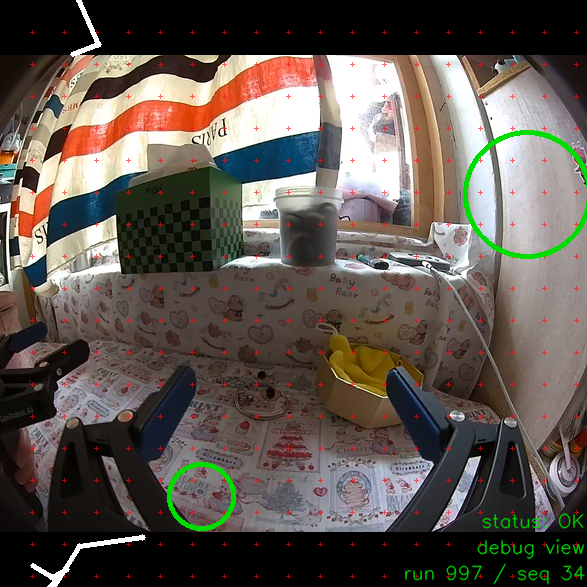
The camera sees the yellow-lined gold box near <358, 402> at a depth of 19.2 centimeters.
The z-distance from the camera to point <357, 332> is 29.4 centimeters.
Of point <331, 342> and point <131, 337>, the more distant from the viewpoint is point <131, 337>.
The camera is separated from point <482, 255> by 27.0 centimeters.
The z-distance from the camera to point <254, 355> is 32.2 centimeters.
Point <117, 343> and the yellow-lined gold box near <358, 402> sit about 43.2 centimeters from each other.
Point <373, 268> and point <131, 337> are 42.7 centimeters apart.
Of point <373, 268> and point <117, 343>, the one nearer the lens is point <373, 268>.
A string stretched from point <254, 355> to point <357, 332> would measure 15.2 centimeters.
